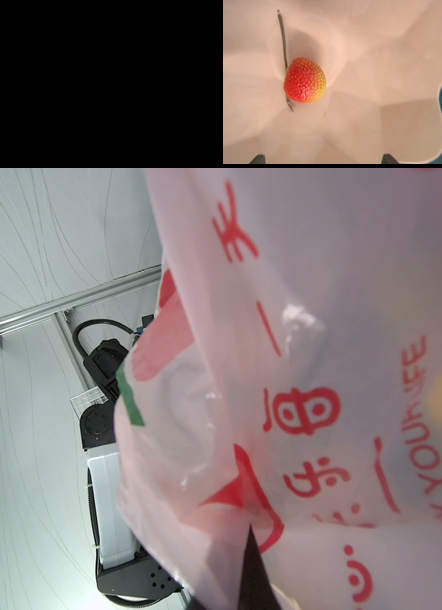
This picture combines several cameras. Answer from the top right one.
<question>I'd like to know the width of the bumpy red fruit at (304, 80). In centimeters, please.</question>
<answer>3.9 centimeters</answer>
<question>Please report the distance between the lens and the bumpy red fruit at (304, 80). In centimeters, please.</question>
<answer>13.6 centimeters</answer>
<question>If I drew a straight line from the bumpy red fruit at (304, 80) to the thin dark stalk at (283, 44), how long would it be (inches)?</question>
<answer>1.7 inches</answer>
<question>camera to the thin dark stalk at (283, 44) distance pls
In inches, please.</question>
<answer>5.9 inches</answer>
